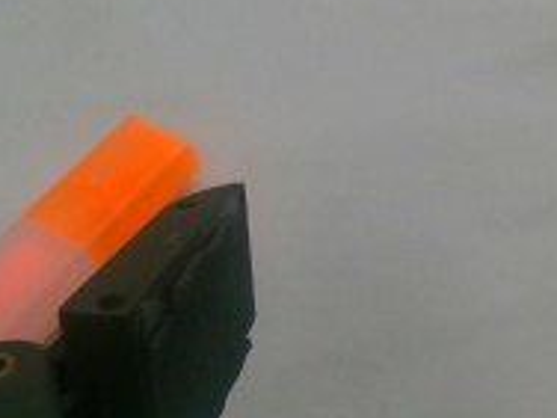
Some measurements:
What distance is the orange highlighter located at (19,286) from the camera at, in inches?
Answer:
around 6.3 inches
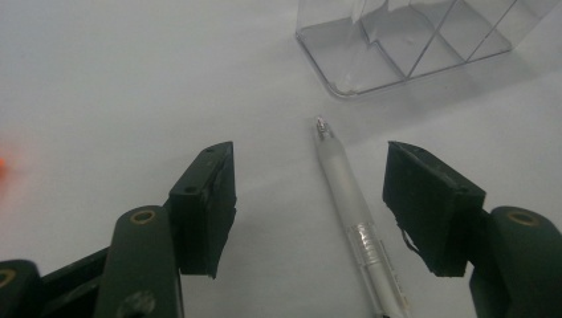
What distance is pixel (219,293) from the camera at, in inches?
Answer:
around 4.1 inches
